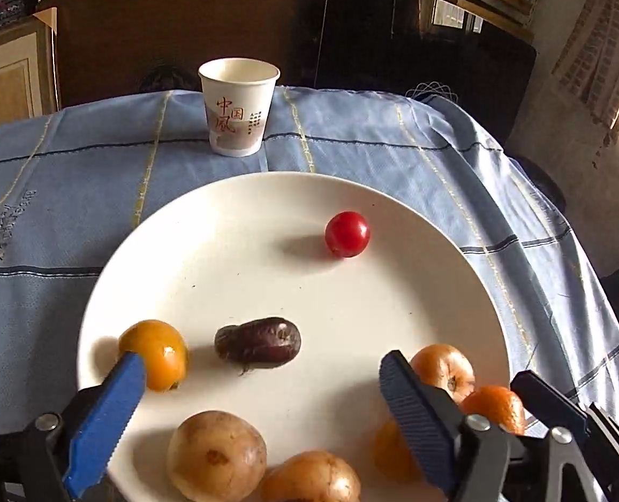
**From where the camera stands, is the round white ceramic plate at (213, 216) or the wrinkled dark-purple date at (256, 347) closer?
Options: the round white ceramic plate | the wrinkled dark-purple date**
the wrinkled dark-purple date

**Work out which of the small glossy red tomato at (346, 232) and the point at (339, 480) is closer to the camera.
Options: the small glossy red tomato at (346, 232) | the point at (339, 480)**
the point at (339, 480)

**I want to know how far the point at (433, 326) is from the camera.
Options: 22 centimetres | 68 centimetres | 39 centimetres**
22 centimetres

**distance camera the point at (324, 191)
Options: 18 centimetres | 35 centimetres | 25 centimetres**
25 centimetres

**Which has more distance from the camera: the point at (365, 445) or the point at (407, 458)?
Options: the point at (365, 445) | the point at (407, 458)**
the point at (365, 445)

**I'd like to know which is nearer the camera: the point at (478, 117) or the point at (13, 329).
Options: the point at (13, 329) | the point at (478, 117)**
the point at (13, 329)

